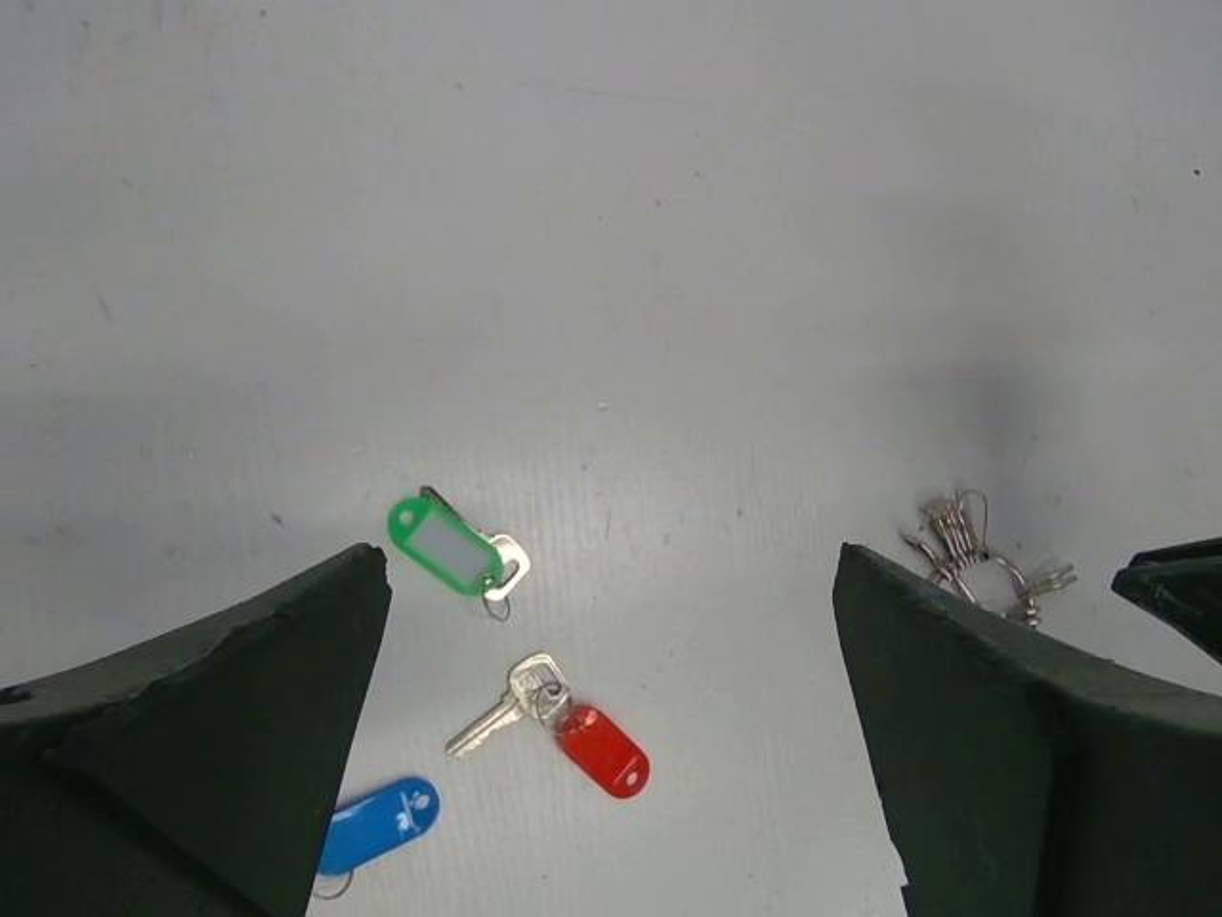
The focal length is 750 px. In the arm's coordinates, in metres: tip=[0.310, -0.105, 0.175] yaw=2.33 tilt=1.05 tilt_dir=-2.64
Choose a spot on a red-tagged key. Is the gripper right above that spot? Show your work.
Red-tagged key: at (596, 744)
Spot straight below the gripper: (455, 553)
Error right in the picture ≈ 0.060 m
Error up in the picture ≈ -0.076 m
Picture right, in the arm's axes = (cos(yaw), sin(yaw)) = (cos(2.33), sin(2.33)) = (-0.688, 0.725)
Picture up, in the arm's axes = (-sin(yaw), cos(yaw)) = (-0.725, -0.688)
Move = error right × picture right + error up × picture up = 0.060 × (-0.688, 0.725) + (-0.076) × (-0.725, -0.688) = (0.014, 0.096) m
Goal = tip + move = (0.310, -0.105) + (0.014, 0.096) = (0.324, -0.009) m
Length of the move = √(0.014² + 0.096²) = 0.097 m
Lined up (within 0.02 m)? 0.097 ≥ 0.02, so no
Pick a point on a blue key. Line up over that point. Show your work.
Blue key: at (396, 812)
Spot straight below the gripper: (455, 553)
Error right in the picture ≈ -0.019 m
Error up in the picture ≈ -0.095 m
Picture right, in the arm's axes = (cos(yaw), sin(yaw)) = (cos(2.33), sin(2.33)) = (-0.688, 0.725)
Picture up, in the arm's axes = (-sin(yaw), cos(yaw)) = (-0.725, -0.688)
Move = error right × picture right + error up × picture up = -0.019 × (-0.688, 0.725) + (-0.095) × (-0.725, -0.688) = (0.082, 0.052) m
Goal = tip + move = (0.310, -0.105) + (0.082, 0.052) = (0.392, -0.053) m
Length of the move = √(0.082² + 0.052²) = 0.097 m
Already lined up (within 0.02 m)? 0.097 ≥ 0.02, so no
